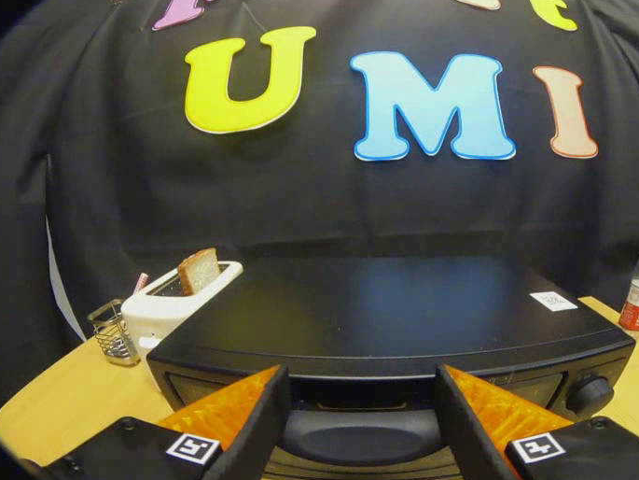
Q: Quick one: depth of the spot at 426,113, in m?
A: 0.528 m
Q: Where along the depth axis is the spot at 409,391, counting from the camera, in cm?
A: 12.6 cm
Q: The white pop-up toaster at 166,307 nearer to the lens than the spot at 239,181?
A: yep
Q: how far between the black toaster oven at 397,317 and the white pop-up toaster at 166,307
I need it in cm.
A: 24.5 cm
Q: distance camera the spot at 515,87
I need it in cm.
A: 49.1 cm
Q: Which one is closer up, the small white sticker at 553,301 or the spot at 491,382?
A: the spot at 491,382
